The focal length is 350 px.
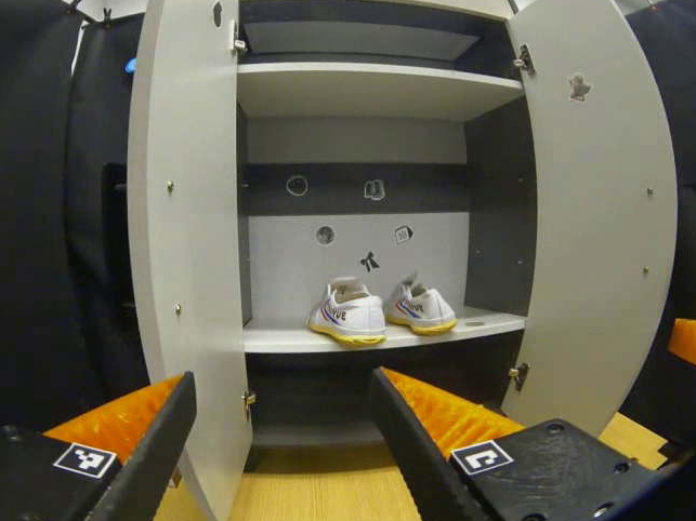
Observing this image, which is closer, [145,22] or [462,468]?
[462,468]

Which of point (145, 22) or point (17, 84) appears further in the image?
point (17, 84)

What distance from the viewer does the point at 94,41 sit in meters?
0.628

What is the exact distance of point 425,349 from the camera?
76.0 cm

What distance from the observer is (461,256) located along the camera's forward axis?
2.461 ft

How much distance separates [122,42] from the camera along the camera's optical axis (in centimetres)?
66.3

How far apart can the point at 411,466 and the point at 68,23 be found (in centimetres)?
121.8

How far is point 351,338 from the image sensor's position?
1.446 feet

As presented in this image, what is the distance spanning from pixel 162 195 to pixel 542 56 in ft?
1.728

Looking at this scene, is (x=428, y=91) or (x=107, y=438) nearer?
(x=107, y=438)

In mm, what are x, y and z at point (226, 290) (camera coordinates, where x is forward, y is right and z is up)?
(363, -132, -39)

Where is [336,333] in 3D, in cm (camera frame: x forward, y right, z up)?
(46.4, -1.4, -11.3)

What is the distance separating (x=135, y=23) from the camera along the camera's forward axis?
25.96 inches

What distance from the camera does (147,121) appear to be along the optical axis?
0.520 feet

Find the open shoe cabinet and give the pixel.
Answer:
(358,88)

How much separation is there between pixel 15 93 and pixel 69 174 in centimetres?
31.6

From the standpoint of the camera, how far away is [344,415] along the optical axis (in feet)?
2.009

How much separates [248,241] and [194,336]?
440mm
